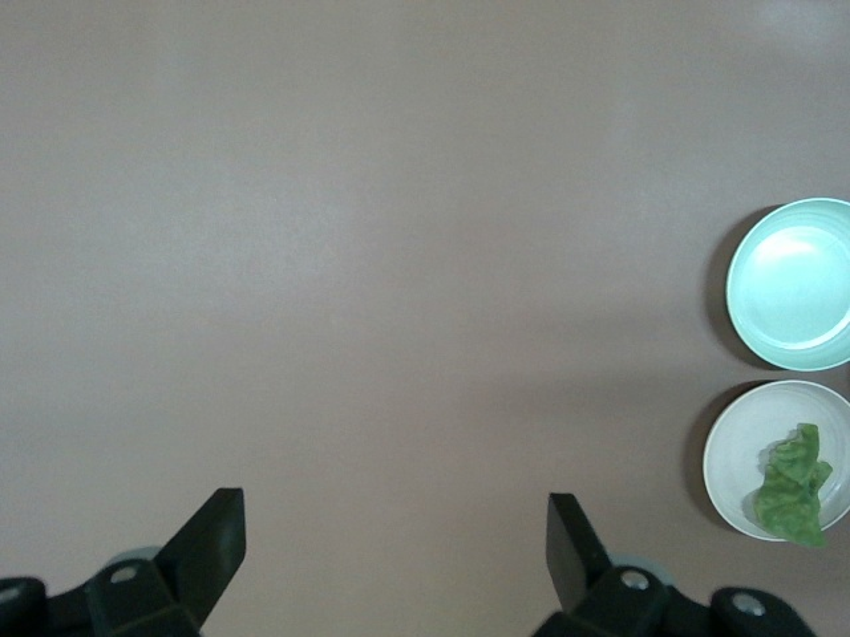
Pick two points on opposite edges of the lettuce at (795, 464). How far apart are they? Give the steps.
True size: about 13.9 cm
Edge pixels: (786, 539), (801, 423)
Size in the image = sqrt((801 - 786)^2 + (539 - 423)^2) = 117 px
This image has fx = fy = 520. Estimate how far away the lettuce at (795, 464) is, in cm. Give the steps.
Distance = focal length * true size / size in the image = 520 * 13.9 / 117 = 61.8 cm
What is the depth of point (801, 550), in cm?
64.5
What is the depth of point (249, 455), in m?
0.628
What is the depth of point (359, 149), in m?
0.592
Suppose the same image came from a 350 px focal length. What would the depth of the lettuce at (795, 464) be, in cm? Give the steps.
Distance = focal length * true size / size in the image = 350 * 13.9 / 117 = 41.6 cm
